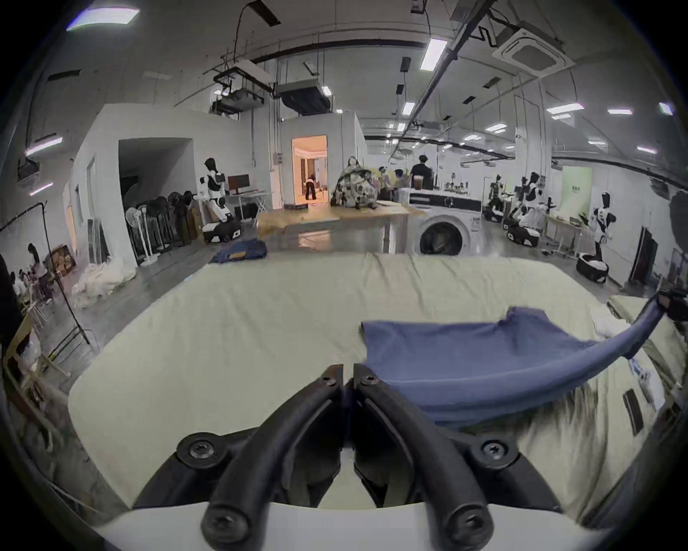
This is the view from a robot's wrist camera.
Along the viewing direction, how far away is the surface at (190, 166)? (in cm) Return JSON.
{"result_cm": 336.9}

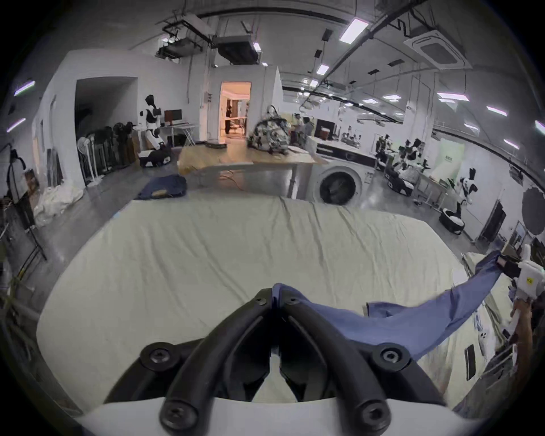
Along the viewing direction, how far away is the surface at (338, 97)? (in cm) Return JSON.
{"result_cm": 558.4}

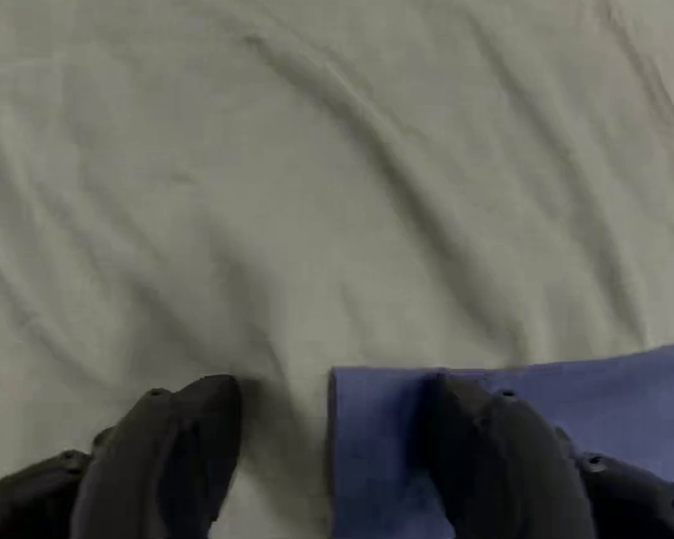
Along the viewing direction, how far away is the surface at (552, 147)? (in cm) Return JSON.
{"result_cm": 13.5}

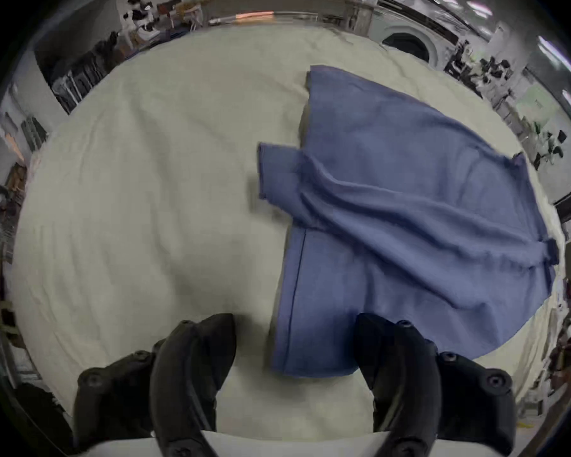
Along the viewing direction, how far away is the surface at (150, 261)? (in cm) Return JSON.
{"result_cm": 10.3}

